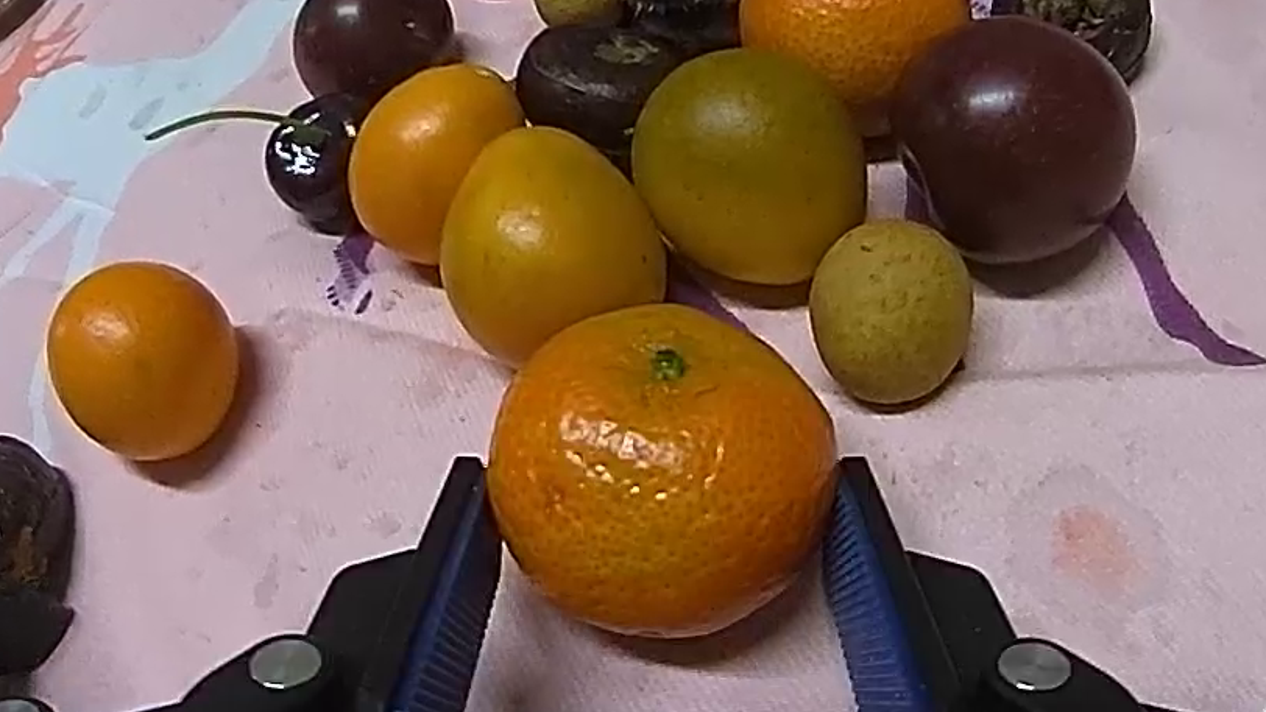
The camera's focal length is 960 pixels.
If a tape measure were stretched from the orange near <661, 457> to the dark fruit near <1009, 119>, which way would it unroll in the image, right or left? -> right
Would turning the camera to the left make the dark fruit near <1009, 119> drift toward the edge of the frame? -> yes
